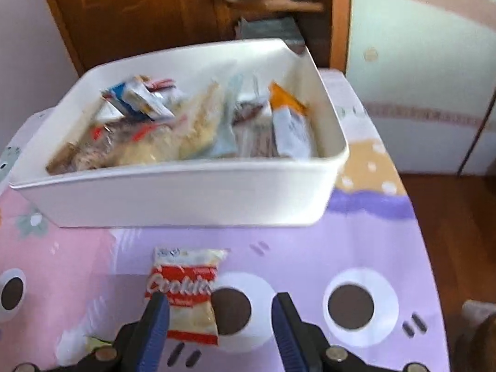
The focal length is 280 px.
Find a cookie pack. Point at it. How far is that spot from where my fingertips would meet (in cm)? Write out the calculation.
Where the fingertips would meet: pixel (222, 304), depth: about 12.9 cm
Cookie pack: pixel (183, 296), depth: about 21.3 cm
Ahead = object depth - fingertip depth = 21.3 - 12.9 = 8.4 cm
Right of the fingertips: about -2.9 cm
Down from the fingertips: about 1.8 cm
Distance = sqrt(ahead^2 + right^2 + down^2) = sqrt(8.4^2 + (-2.9)^2 + 1.8^2) = 9.1 cm
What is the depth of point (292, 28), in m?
0.97
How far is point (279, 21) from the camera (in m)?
1.01
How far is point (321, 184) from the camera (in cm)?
19.4
